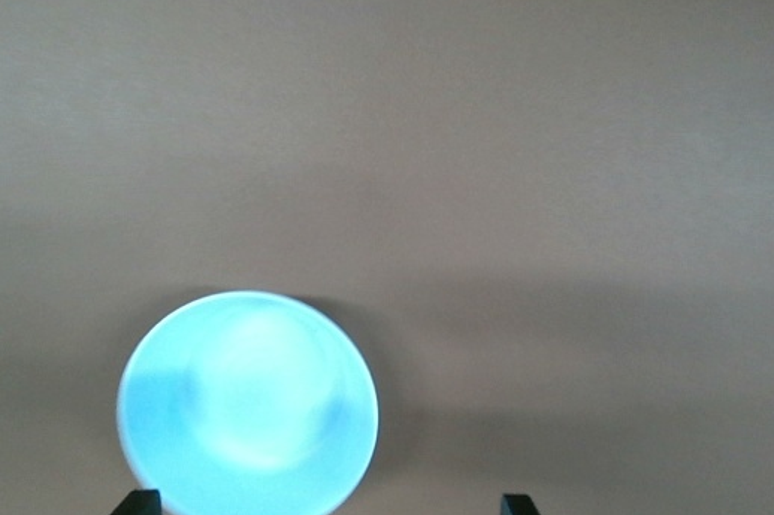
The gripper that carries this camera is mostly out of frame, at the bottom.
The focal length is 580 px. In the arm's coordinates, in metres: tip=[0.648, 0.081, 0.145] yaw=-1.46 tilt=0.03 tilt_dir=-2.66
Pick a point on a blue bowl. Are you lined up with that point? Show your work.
Blue bowl: at (248, 411)
Where the gripper would land: (347, 376)
Error right in the picture ≈ -0.053 m
Error up in the picture ≈ -0.021 m
Picture right, in the arm's axes = (cos(yaw), sin(yaw)) = (cos(-1.46), sin(-1.46)) = (0.111, -0.994)
Picture up, in the arm's axes = (-sin(yaw), cos(yaw)) = (0.994, 0.111)
Move = error right × picture right + error up × picture up = -0.053 × (0.111, -0.994) + (-0.021) × (0.994, 0.111) = (-0.027, 0.050) m
Target = tip + move = (0.648, 0.081) + (-0.027, 0.050) = (0.621, 0.131) m
Length of the move = √((-0.027)² + 0.050²) = 0.057 m
Lined up (within 0.02 m)? 0.057 ≥ 0.02, so no
